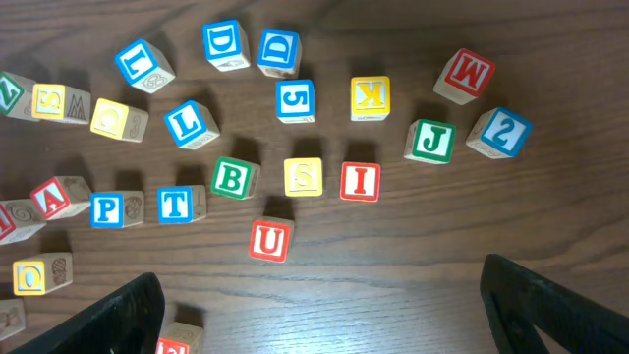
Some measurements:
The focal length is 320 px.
In a Cartesian frame with y pointing up over the image, would subtracting the y of the yellow-edged block at (370, 87) from the y of the red-framed cube at (361, 173) give a negative or positive number?
negative

If you read the image row by row starting at the bottom edge, which of the yellow block at (302, 168) or the yellow-edged block at (370, 87) comes up first?
the yellow block

